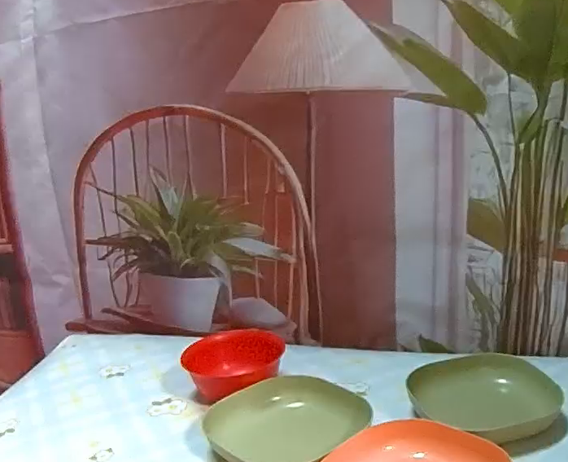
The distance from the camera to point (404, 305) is 830 mm.
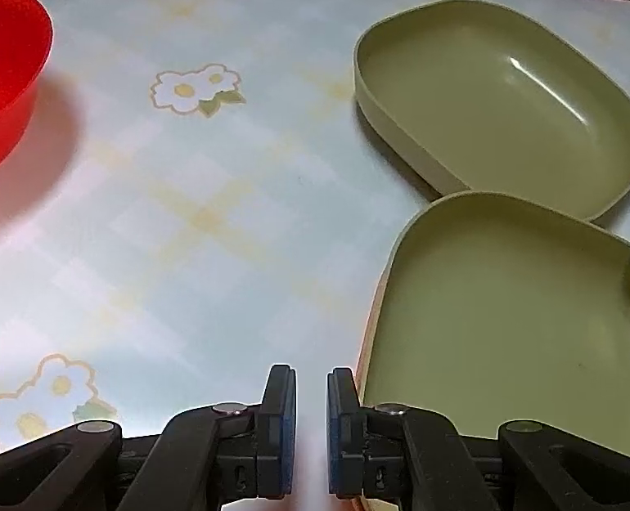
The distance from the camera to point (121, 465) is 89 mm.
